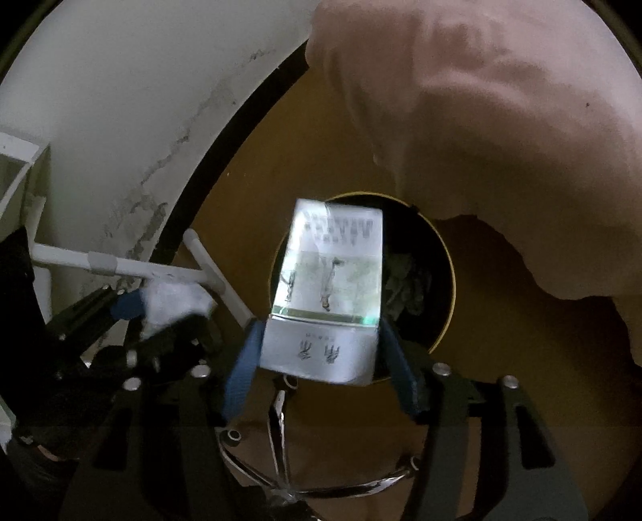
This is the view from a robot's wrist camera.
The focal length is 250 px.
Seen from the camera, pixel 452,179 lies at a depth of 0.206 m.
Seen from the camera, pixel 149,137 lies at a depth of 0.529 m.
Seen from the camera, pixel 473,285 lies at a depth of 0.424 m.
Seen from the camera, pixel 380,463 lies at a depth of 0.446 m.
